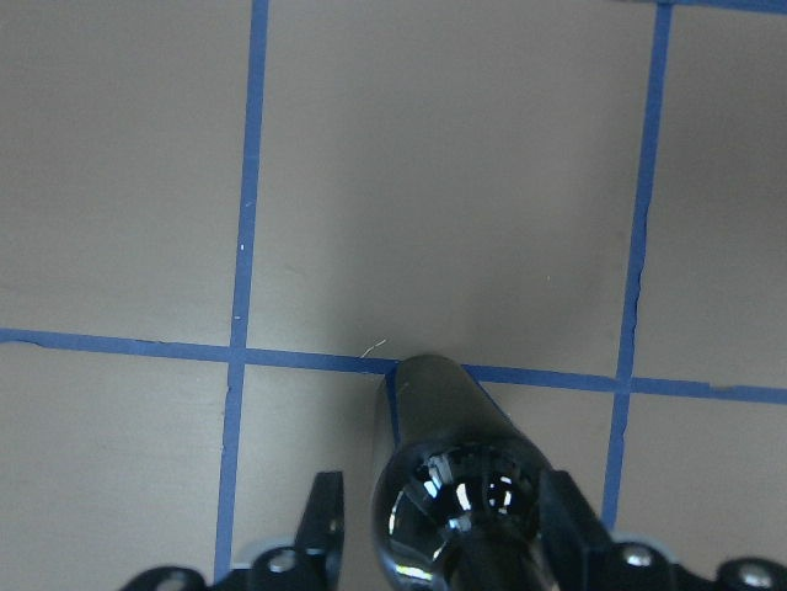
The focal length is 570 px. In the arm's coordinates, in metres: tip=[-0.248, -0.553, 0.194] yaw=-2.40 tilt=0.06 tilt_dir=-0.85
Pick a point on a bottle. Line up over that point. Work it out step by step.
Bottle: pixel (455, 505)
Going straight down, the gripper lands at: (434, 471)
Offset right in the image ≈ 0.005 m
Offset up in the image ≈ -0.008 m
Image right, in the arm's axes = (cos(yaw), sin(yaw)) = (cos(-2.40), sin(-2.40)) = (-0.737, -0.675)
Image up, in the arm's axes = (-sin(yaw), cos(yaw)) = (0.675, -0.737)
Move = offset right × image right + offset up × image up = 0.005 × (-0.737, -0.675) + (-0.008) × (0.675, -0.737) = (-0.009, 0.003) m
Goal = tip + move = (-0.248, -0.553) + (-0.009, 0.003) = (-0.257, -0.550) m
Length of the move = √((-0.009)² + 0.003²) = 0.009 m
Lined up before moving (within 0.02 m)? 0.009 < 0.02, so yes
